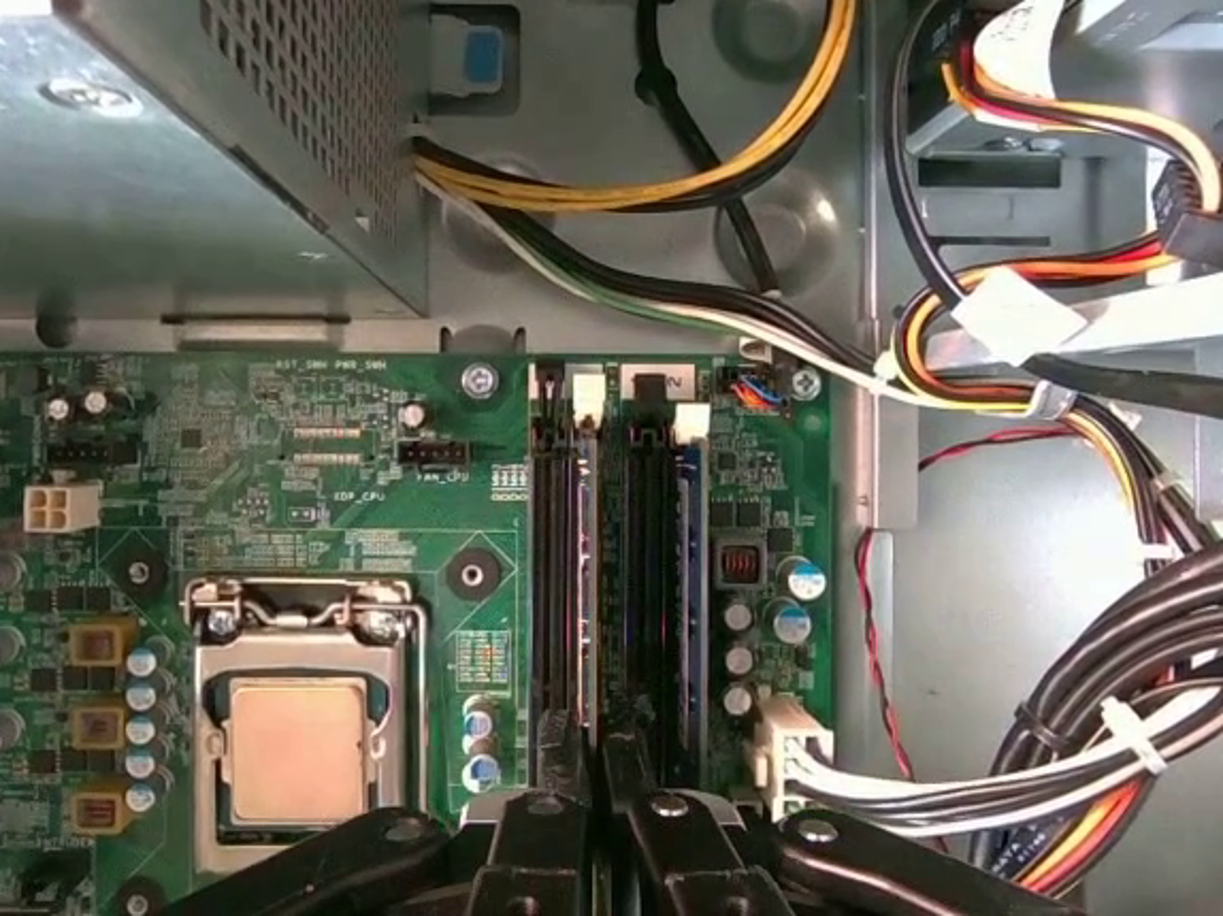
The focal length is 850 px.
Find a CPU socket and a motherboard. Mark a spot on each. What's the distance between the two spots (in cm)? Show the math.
CPU socket: pixel (312, 693), depth ~ 18.3 cm
Motherboard: pixel (203, 608), depth ~ 18.5 cm
Offset in the image plane ~ 3.0 cm
Depth offset = 18.5 - 18.3 = 0.2 cm
Distance = sqrt(offset in the image plane**2 + depth offset**2) = sqrt(3.0**2 + 0.2**2) = 3.0 cm
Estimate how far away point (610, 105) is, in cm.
19.9
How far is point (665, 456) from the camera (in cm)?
17.7
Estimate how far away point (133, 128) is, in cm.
6.7
